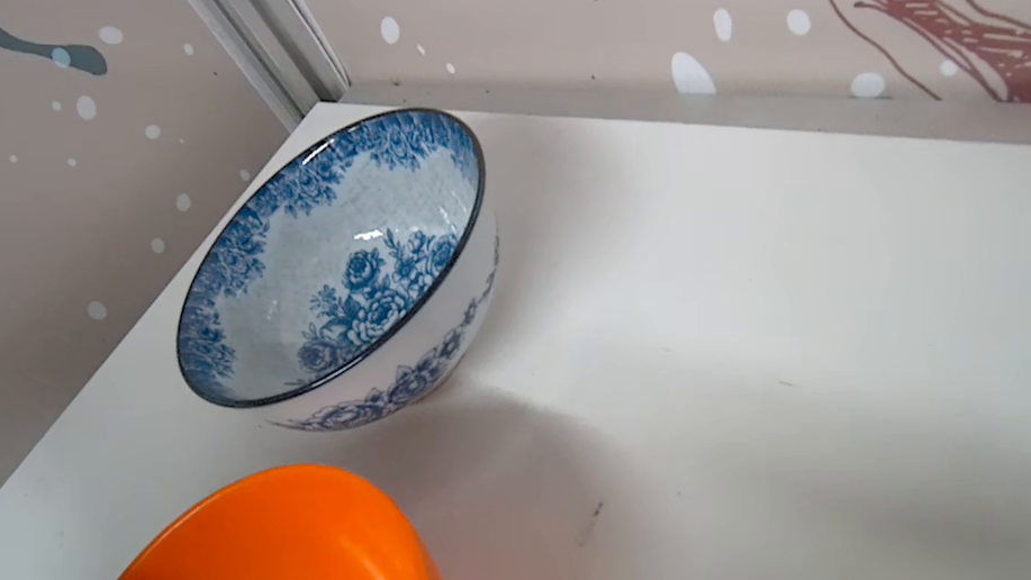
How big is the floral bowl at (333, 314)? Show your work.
Actual size ≈ 11.7 cm
Edges: (287, 427), (411, 109)
Size in pixels = √((411 - 287)² + (427 - 109)²) = 341 px
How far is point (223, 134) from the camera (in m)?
0.47
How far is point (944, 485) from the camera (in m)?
0.18
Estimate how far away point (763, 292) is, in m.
0.23
